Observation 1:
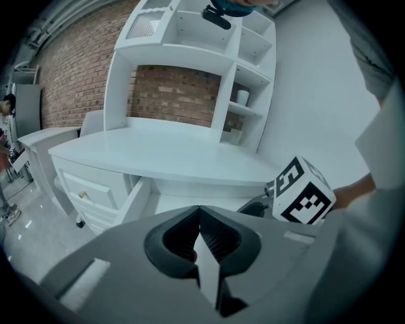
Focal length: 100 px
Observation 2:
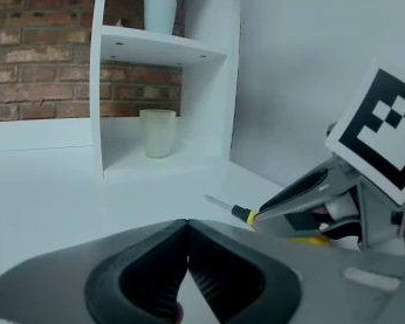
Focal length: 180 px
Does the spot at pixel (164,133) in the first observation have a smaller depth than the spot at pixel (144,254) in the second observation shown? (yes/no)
no
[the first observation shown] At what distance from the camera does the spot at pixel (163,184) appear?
0.280 m
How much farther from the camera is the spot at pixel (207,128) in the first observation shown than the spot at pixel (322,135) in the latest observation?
0.211 m
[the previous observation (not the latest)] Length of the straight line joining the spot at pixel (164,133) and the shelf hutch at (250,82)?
0.717 m
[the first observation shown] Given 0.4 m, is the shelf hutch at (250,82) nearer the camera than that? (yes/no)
no
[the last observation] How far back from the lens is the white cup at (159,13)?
0.302 m
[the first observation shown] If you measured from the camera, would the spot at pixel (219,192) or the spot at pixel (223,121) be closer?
the spot at pixel (219,192)
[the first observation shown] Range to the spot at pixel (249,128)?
0.661 m
